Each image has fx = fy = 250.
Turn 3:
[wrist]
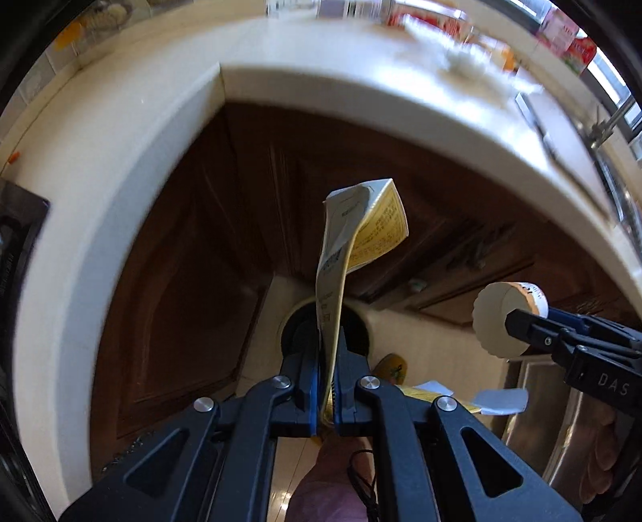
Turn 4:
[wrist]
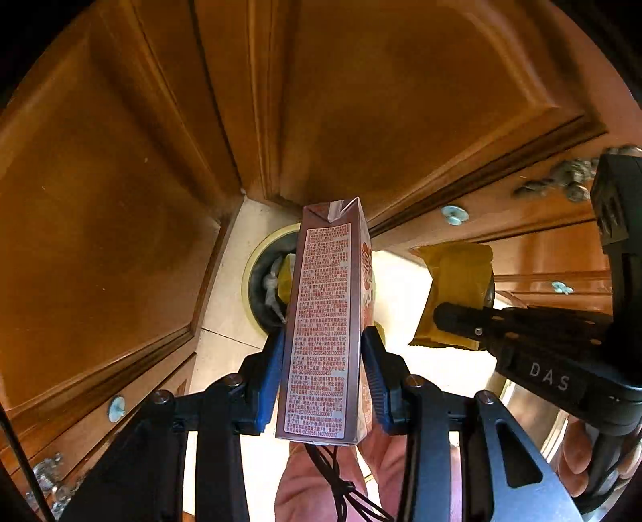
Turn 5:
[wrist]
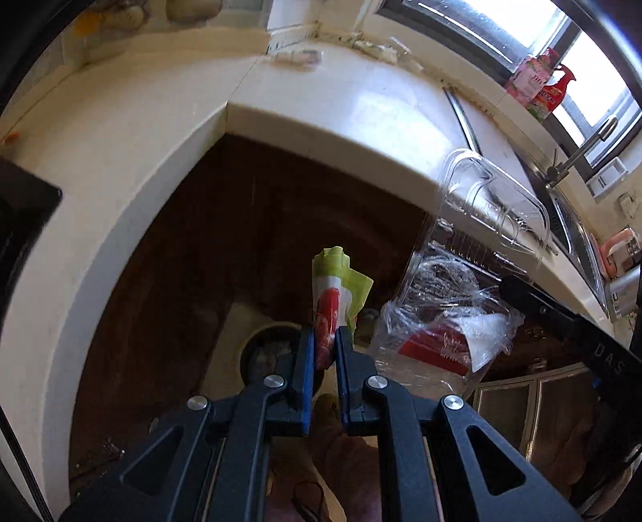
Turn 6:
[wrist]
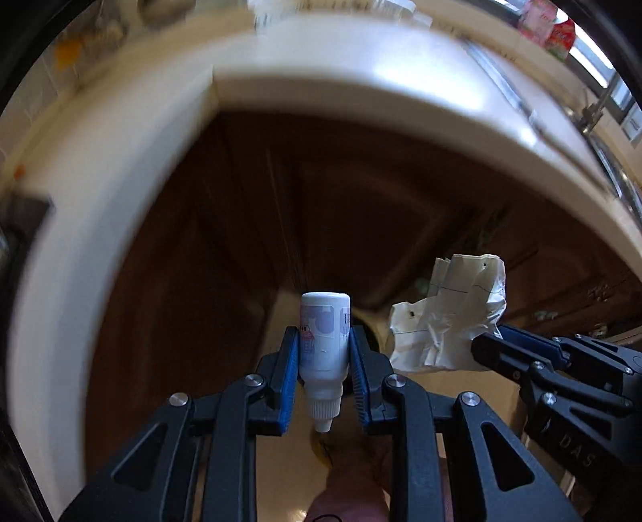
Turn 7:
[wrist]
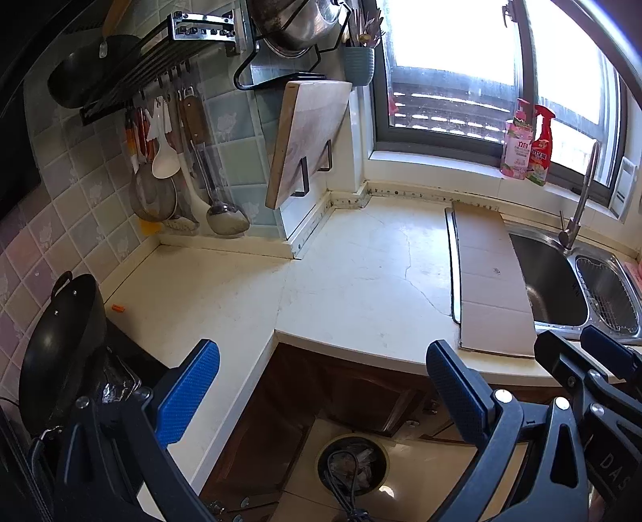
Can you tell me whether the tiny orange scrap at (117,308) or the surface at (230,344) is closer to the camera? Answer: the surface at (230,344)
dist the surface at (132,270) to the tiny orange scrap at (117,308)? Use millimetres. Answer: about 164 mm
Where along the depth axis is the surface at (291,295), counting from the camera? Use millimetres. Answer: about 466 mm
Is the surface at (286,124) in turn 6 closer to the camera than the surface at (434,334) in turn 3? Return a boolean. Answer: true
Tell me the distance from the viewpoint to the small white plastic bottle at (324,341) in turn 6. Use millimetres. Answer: about 110 mm
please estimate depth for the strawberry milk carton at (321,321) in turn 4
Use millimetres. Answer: about 116 mm
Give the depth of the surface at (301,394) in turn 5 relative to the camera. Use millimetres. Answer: about 80 mm
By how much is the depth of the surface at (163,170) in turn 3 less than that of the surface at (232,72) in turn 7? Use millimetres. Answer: 143 mm
